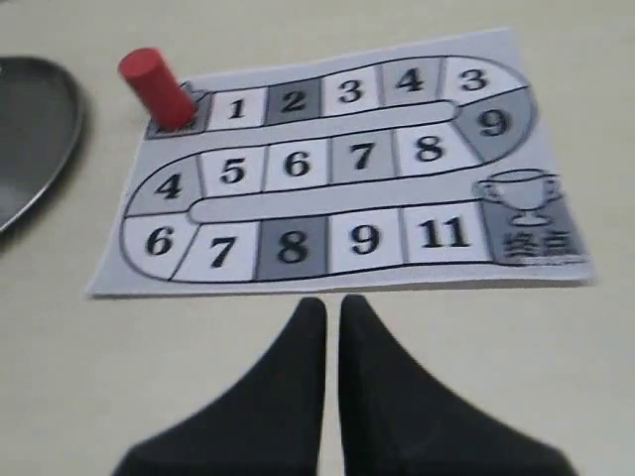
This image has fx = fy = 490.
> What's the range from the camera to the spot at [72, 122]? [m] Leave out the unit.
0.410
> Which one's further back, the spot at [181, 390] or the spot at [162, 254]?
spot at [162, 254]
> Please compare the spot at [290, 345] and the spot at [472, 361] and say which is nearer to the camera.
spot at [290, 345]
> which of the spot at [435, 139] and the spot at [359, 302] does the camera see from farther away
spot at [435, 139]
